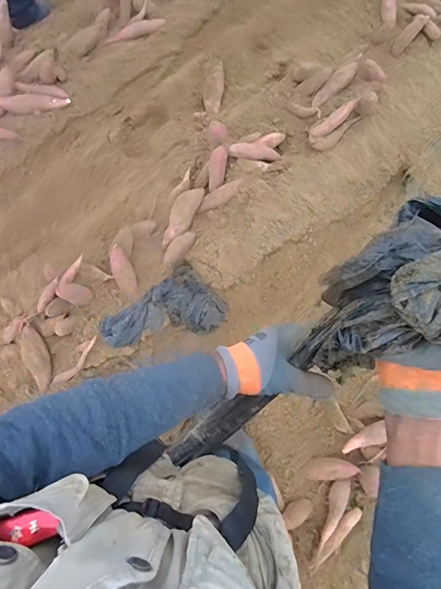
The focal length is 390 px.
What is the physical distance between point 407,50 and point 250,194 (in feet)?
3.46

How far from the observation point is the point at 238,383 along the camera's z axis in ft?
1.51

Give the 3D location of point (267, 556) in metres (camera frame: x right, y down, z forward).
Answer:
(0.052, 0.292, 0.437)

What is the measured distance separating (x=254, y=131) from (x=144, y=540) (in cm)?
174.2

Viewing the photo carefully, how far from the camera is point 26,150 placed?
1769mm

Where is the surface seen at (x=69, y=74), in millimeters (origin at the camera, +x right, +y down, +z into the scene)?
(-692, -1007, 1792)

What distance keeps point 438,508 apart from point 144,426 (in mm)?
276

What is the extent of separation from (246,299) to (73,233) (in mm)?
815

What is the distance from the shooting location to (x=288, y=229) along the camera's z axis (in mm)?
1550

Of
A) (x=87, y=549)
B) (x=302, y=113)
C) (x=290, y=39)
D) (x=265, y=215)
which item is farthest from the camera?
(x=290, y=39)

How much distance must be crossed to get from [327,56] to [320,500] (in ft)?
6.54

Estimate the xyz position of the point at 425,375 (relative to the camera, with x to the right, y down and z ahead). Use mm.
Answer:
(161, 63, 307)

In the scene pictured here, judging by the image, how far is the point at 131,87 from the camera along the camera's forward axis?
6.088ft

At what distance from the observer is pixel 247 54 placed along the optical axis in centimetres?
192.5

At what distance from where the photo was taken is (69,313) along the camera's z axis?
4.929ft

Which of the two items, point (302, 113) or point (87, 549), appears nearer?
point (87, 549)

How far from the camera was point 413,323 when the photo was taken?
29.0cm

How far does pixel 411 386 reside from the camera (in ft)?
1.02

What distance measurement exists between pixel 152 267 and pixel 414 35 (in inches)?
63.29

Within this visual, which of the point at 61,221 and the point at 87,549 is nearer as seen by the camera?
the point at 87,549

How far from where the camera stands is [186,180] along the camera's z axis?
5.439ft

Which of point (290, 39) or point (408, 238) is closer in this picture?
point (408, 238)

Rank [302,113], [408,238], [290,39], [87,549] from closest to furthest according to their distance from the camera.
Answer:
[87,549], [408,238], [302,113], [290,39]
